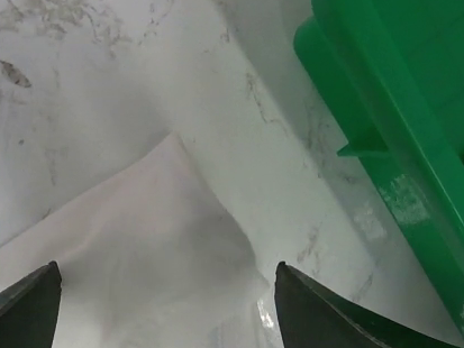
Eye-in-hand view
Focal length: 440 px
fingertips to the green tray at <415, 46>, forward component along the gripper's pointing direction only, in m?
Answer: 0.090 metres ahead.
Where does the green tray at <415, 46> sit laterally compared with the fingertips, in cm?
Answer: 10.5 centimetres to the right, more or less.
